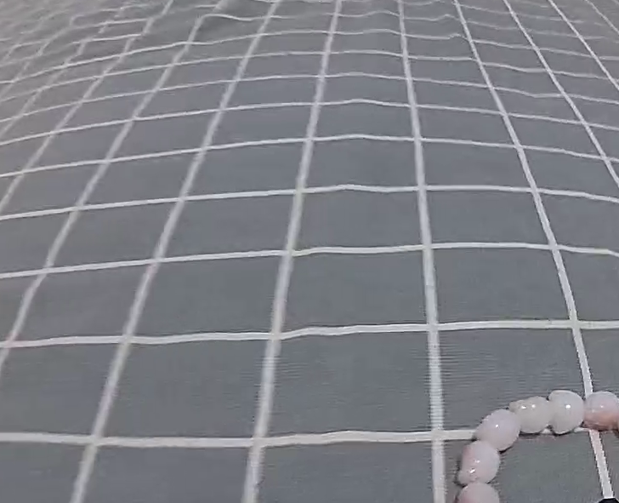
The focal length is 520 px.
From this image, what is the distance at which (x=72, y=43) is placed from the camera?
15.15 inches

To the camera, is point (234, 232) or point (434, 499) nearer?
point (434, 499)

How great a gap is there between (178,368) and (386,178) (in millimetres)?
117

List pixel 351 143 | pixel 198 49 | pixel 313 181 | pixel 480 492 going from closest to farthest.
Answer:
pixel 480 492 < pixel 313 181 < pixel 351 143 < pixel 198 49

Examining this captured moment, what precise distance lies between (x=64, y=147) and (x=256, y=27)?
0.554 feet

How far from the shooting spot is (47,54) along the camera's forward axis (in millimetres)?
379

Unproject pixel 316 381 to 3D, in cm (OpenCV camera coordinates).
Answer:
(0.2, 3.7, 14.8)

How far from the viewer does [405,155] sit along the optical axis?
0.758 feet

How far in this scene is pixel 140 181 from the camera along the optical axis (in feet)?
0.75

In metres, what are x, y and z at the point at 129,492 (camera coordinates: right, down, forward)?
(-0.051, 0.062, 0.125)

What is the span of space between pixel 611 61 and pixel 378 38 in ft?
0.58

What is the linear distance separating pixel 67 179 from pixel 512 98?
24.1 cm

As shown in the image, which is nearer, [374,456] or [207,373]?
[374,456]

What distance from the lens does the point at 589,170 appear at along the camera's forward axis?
22.7cm

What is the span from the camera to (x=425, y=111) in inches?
10.37

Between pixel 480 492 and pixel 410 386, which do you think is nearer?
pixel 480 492

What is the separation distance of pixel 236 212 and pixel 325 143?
5.9 centimetres

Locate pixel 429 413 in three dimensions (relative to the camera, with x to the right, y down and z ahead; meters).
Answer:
(0.033, 0.045, 0.138)

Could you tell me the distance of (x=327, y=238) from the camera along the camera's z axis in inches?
7.57

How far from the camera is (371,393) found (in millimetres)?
144

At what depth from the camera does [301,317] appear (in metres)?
0.17

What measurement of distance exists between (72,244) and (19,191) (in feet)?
0.22

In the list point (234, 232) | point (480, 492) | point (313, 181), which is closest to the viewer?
point (480, 492)
